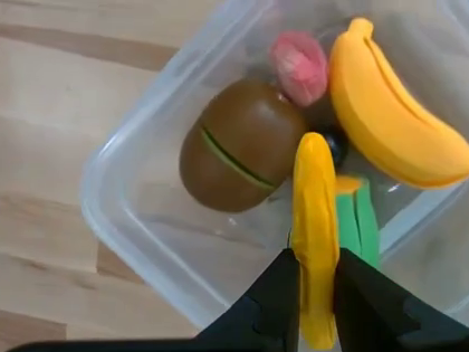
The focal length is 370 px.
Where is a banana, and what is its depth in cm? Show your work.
Location: (413, 146)
Opposite edges: (333, 49), (450, 184)
Apparent size = sqrt((450 - 333)**2 + (184 - 49)**2) = 179 px
True size ~ 8.7 cm
Depth = focal length * true size / apparent size = 370 * 8.7 / 179 = 18.0 cm
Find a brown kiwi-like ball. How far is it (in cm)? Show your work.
Location: (237, 158)
Opposite edges: (192, 196), (287, 101)
Apparent size = sqrt((287 - 192)**2 + (196 - 101)**2) = 134 px
True size ~ 6.3 cm
Depth = focal length * true size / apparent size = 370 * 6.3 / 134 = 17.4 cm
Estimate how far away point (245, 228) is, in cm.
22.9
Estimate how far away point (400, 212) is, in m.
0.213
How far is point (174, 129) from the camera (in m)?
0.214
